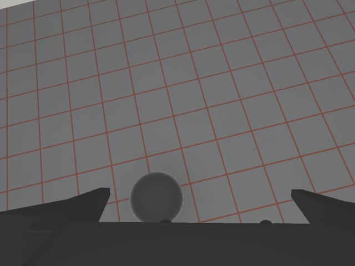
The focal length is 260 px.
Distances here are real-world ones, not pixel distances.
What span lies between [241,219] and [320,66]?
168 mm

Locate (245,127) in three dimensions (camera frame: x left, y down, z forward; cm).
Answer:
(-6.3, -0.5, 24.2)

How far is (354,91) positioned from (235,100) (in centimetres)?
11.0

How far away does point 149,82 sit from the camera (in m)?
0.267

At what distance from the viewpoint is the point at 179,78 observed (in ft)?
0.871

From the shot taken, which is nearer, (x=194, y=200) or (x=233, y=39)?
(x=194, y=200)

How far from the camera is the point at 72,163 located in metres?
0.246

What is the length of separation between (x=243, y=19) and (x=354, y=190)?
199 mm

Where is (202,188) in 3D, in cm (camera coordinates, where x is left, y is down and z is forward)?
(-2.2, 4.9, 22.7)

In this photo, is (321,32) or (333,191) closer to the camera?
(333,191)

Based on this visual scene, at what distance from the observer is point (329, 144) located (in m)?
0.230

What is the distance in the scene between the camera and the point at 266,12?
0.283 metres

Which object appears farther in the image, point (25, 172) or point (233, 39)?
point (233, 39)

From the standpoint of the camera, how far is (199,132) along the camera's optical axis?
0.803 ft

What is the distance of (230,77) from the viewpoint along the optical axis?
260 millimetres

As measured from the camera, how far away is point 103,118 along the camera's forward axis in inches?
10.16

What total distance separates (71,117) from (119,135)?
0.179 ft
